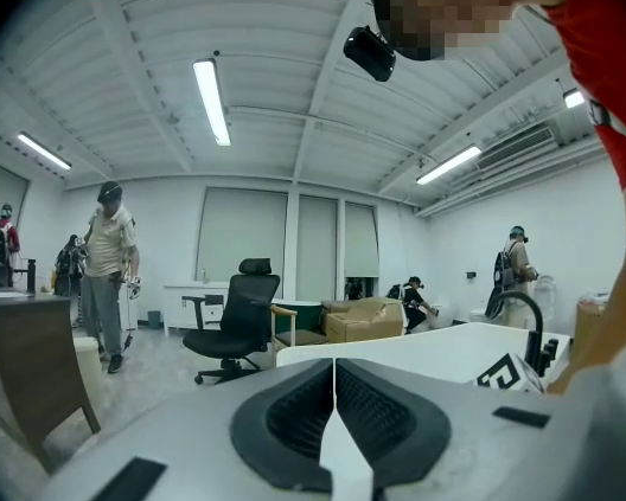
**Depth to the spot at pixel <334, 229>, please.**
approximately 3.423 m

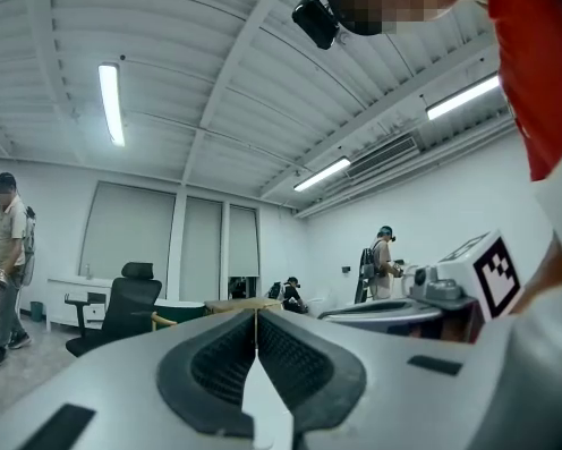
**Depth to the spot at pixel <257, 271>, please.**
approximately 3.519 m

